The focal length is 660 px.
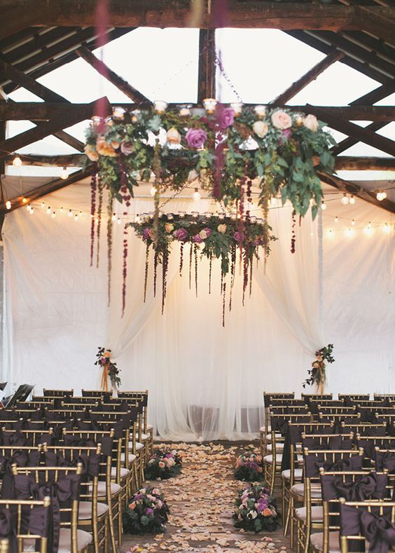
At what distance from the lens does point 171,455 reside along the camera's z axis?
876 cm

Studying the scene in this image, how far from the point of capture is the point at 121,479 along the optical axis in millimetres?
6418

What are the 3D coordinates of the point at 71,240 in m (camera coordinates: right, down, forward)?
(-2.30, -0.67, 12.14)

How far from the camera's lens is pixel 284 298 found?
11.5 meters

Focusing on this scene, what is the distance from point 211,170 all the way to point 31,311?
7963 millimetres

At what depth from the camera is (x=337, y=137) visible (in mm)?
11375

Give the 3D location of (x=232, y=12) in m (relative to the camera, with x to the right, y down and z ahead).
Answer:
(0.36, -2.70, 6.81)

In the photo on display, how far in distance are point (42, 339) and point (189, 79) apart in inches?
207

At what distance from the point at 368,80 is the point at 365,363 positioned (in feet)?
16.4

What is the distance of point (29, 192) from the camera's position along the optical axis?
39.0 feet

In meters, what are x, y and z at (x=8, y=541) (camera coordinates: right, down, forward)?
(-0.87, 1.22, 3.07)

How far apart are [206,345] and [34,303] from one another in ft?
10.5

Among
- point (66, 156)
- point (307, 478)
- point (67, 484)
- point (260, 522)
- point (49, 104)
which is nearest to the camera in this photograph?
point (67, 484)

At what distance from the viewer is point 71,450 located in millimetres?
5039

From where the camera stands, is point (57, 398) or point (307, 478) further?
point (57, 398)

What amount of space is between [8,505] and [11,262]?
29.5 ft

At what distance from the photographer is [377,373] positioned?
12.0m

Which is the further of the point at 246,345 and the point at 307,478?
the point at 246,345

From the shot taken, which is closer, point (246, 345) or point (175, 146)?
point (175, 146)

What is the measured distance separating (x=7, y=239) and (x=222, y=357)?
174 inches

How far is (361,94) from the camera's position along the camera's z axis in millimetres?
10180

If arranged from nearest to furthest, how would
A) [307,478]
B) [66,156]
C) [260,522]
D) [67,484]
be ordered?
[67,484] → [307,478] → [260,522] → [66,156]

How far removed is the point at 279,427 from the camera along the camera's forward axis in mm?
6824
